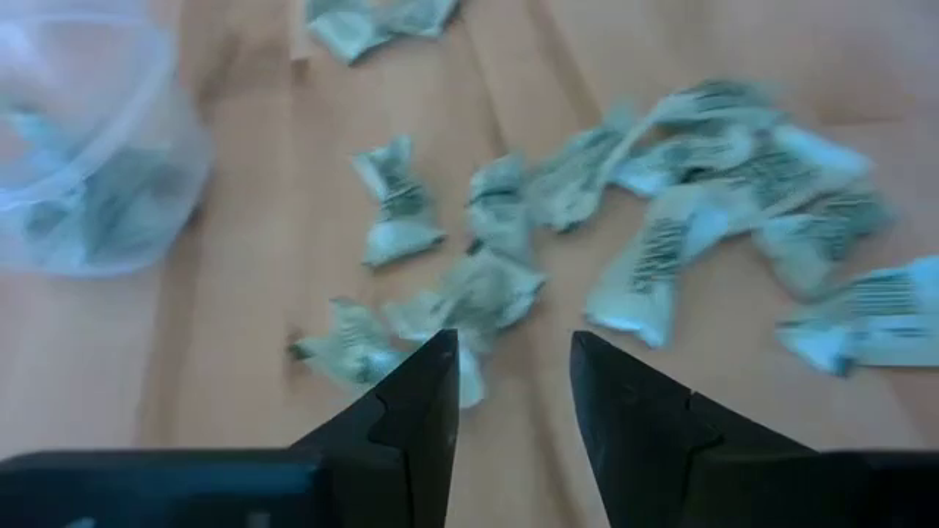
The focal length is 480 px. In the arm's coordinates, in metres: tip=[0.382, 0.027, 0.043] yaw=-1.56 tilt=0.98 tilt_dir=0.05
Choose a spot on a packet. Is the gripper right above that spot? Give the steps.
Packet: pixel (405, 233)
Spot straight below the gripper: (516, 405)
Gap right in the picture ≈ -0.034 m
Gap up in the picture ≈ 0.056 m
Picture right, in the arm's axes = (cos(yaw), sin(yaw)) = (cos(-1.56), sin(-1.56)) = (0.011, -1.000)
Picture up, in the arm's axes = (-sin(yaw), cos(yaw)) = (1.000, 0.011)
Move = gap right * picture right + gap up * picture up = -0.034 * (0.011, -1.000) + 0.056 * (1.000, 0.011) = (0.056, 0.035) m
Target = tip + move = (0.382, 0.027) + (0.056, 0.035) = (0.438, 0.062) m
Distance to move = sqrt(0.056^2 + 0.035^2) = 0.066 m
Lined up (within 0.02 m)? 0.066 >= 0.02, so no
